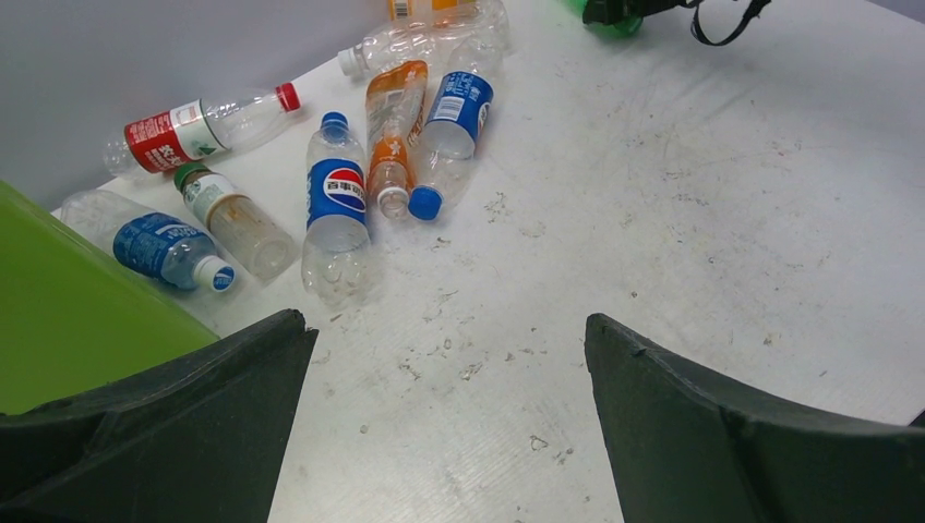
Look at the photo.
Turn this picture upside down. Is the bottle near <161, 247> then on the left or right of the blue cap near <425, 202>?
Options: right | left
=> right
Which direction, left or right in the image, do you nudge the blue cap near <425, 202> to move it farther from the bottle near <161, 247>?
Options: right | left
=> right
